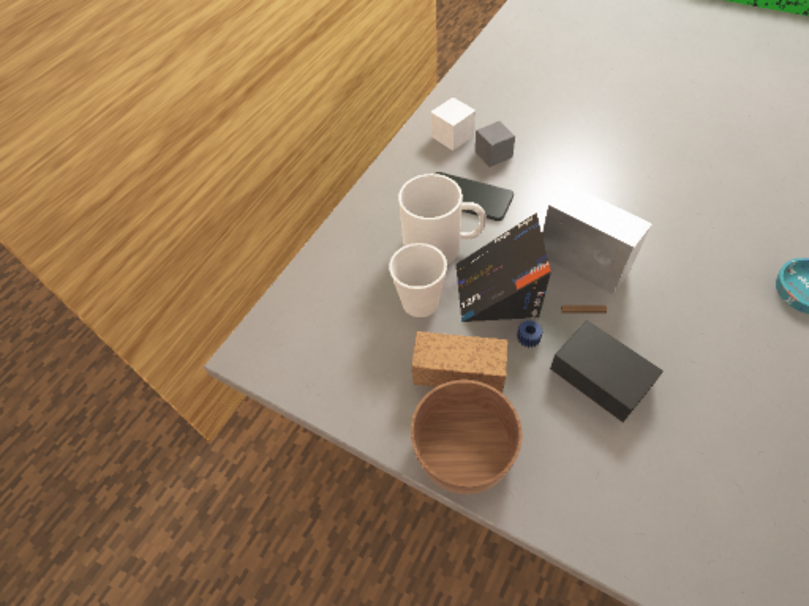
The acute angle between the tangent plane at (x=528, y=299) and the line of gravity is 0°.
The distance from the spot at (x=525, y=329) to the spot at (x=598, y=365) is 10.7 centimetres.
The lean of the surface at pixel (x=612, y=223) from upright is 90°.
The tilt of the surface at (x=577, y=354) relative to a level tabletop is 0°.
